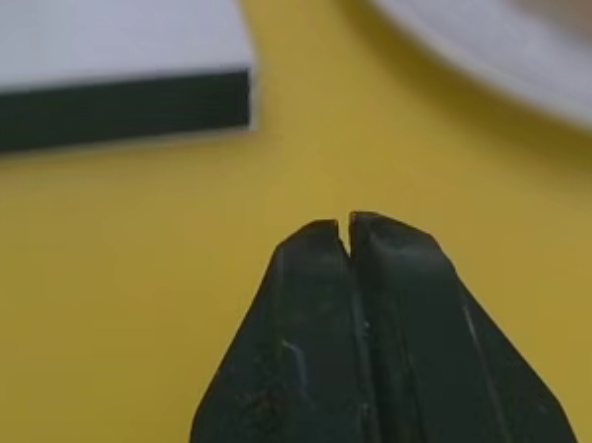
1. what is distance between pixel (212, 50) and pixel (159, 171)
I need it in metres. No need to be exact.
0.02 metres
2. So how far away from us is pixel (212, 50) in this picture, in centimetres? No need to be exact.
13 centimetres
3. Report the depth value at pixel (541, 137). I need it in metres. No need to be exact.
0.15 metres
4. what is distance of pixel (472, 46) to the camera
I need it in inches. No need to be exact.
5 inches
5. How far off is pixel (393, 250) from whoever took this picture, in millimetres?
81 millimetres
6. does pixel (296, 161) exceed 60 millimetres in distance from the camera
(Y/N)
Y
